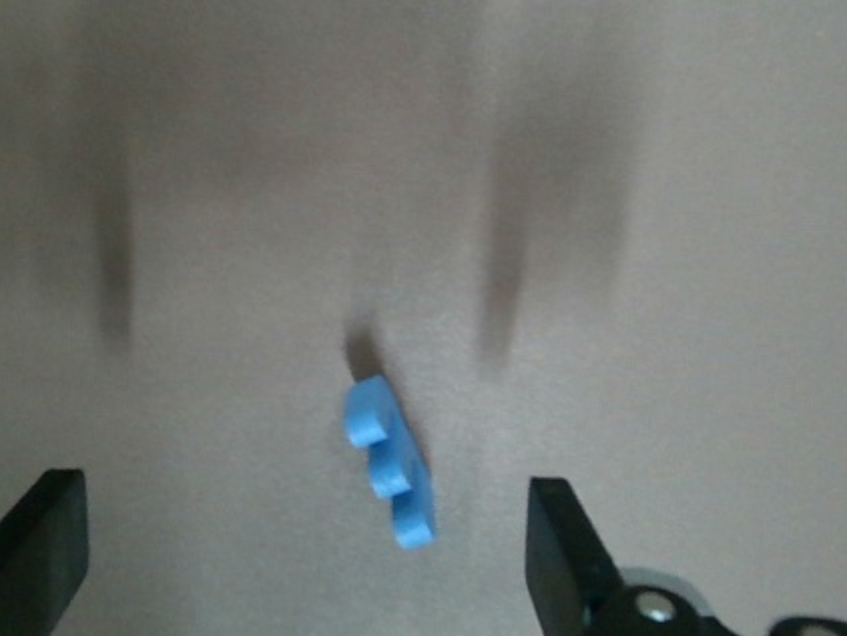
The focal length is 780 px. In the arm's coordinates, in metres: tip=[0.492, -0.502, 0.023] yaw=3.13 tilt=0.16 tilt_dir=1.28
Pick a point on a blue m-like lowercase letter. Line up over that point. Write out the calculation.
Blue m-like lowercase letter: pixel (386, 460)
Going straight down, the gripper lands at: (321, 440)
Gap right in the picture ≈ 0.016 m
Gap up in the picture ≈ 0.006 m, after correcting for the viewing angle (in raw pixels, the point is below the landing spot)
Picture right, in the arm's axes = (cos(yaw), sin(yaw)) = (cos(3.13), sin(3.13)) = (-1.000, 0.012)
Picture up, in the arm's axes = (-sin(yaw), cos(yaw)) = (-0.012, -1.000)
Move = gap right · picture right + gap up · picture up = 0.016 · (-1.000, 0.012) + 0.006 · (-0.012, -1.000) = (-0.016, -0.006) m
Goal = tip + move = (0.492, -0.502) + (-0.016, -0.006) = (0.476, -0.508) m
Distance to move = √((-0.016)² + (-0.006)²) = 0.017 m
Already lined up (within 0.02 m)? 0.017 < 0.02, so yes
